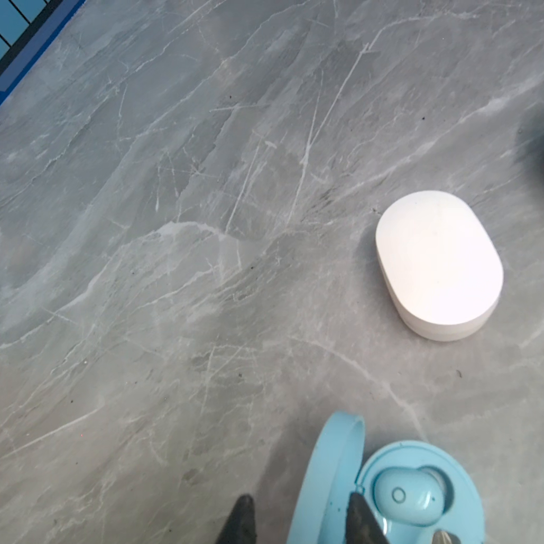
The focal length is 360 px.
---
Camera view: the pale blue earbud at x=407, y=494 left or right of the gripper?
Right.
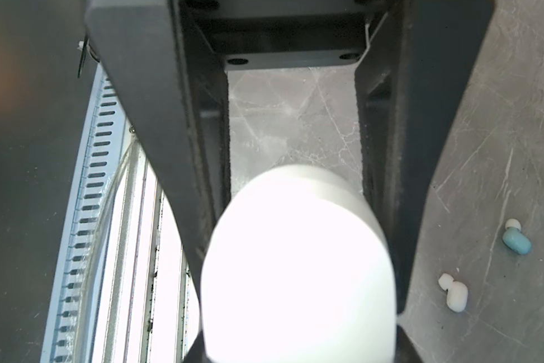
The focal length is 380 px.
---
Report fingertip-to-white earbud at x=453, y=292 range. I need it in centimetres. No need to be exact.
Roughly 25 cm.
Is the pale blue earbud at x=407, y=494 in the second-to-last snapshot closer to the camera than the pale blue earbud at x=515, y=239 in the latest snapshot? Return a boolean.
True
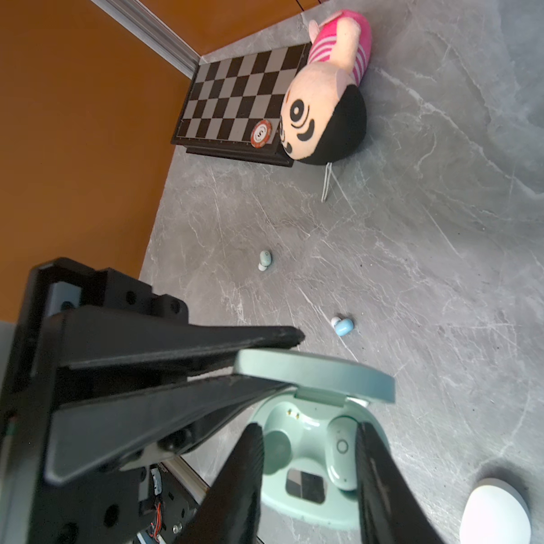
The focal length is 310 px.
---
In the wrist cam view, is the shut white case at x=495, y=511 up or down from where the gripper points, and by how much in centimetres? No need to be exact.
Down by 16 cm.
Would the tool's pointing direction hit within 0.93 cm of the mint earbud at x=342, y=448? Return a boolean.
False
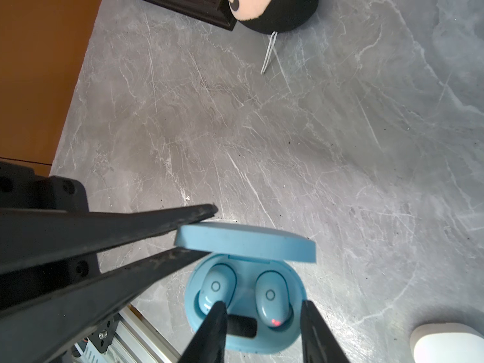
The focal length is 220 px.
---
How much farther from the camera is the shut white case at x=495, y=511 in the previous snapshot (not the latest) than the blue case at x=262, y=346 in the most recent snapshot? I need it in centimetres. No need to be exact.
12 cm.
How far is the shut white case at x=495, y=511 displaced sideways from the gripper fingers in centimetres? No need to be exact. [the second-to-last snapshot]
Right by 14 cm.
